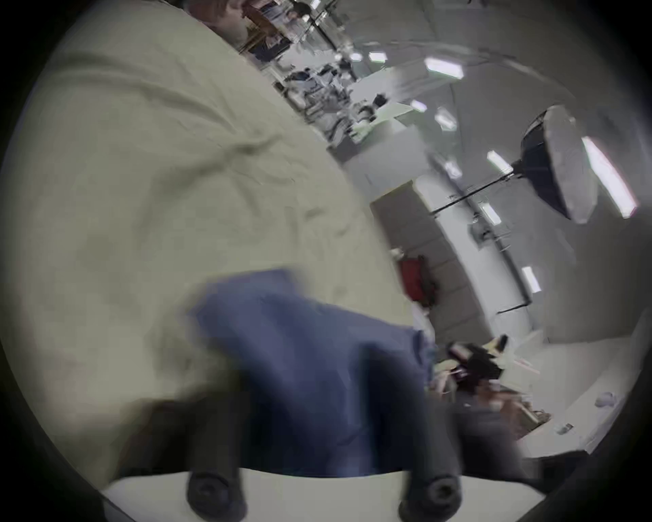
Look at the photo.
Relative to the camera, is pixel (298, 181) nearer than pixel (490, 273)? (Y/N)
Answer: Y
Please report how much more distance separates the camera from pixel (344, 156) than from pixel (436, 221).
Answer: 2.07 m
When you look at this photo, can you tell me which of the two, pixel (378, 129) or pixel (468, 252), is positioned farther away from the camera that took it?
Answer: Pixel (468, 252)
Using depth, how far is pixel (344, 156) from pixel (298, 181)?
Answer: 3.32 m
